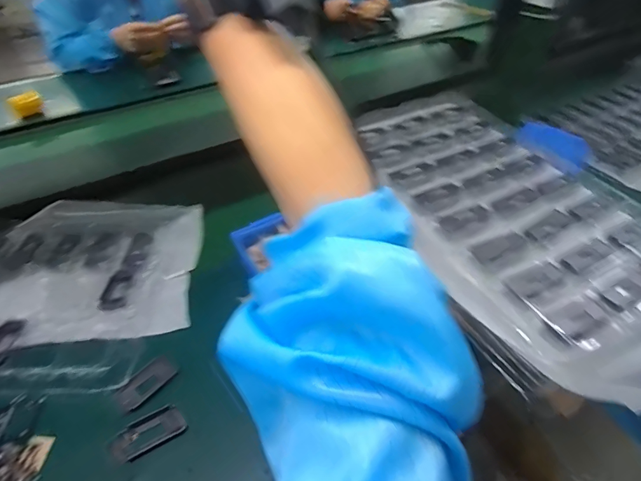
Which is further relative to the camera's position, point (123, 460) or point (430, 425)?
point (123, 460)

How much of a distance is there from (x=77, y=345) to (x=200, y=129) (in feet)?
2.118

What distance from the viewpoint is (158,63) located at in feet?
4.202

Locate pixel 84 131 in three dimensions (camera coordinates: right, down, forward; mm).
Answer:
(-564, -261, 1006)

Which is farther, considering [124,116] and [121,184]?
[124,116]

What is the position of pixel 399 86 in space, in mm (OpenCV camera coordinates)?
(240, -467, 1273)

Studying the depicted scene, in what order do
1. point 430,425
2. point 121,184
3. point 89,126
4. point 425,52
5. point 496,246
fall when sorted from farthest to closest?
point 425,52 > point 89,126 > point 121,184 > point 496,246 > point 430,425

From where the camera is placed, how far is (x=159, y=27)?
3.898ft

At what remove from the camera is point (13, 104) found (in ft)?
3.396

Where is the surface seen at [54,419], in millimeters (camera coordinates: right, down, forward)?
(-315, 212, 497)

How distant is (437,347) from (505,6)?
4.908 feet

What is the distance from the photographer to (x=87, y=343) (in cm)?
55.9

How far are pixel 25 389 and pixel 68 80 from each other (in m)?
1.035

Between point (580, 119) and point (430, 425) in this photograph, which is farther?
point (580, 119)

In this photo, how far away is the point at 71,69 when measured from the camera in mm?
1282

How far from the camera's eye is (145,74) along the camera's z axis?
1.259 meters

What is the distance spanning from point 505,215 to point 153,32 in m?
1.110

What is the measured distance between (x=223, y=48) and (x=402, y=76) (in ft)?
3.825

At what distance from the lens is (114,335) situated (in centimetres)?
56.5

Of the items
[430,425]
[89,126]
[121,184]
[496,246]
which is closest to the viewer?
[430,425]

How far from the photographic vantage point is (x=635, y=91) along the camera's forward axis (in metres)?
1.080

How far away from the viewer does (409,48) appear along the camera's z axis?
1.421m

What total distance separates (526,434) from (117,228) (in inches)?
41.68
